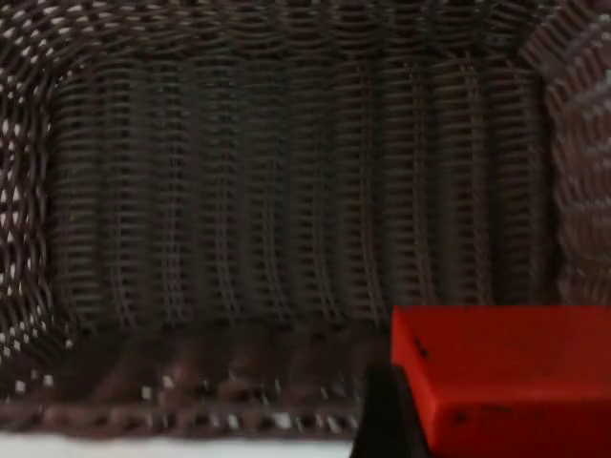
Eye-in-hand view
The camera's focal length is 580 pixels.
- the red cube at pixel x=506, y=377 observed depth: 8.7 cm
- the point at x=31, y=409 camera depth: 20.5 cm
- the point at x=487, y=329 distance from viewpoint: 11.0 cm
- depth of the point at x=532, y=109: 25.8 cm
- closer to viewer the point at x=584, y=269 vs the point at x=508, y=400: the point at x=508, y=400
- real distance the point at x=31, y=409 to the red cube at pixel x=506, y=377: 17.6 cm
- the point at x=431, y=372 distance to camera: 9.2 cm
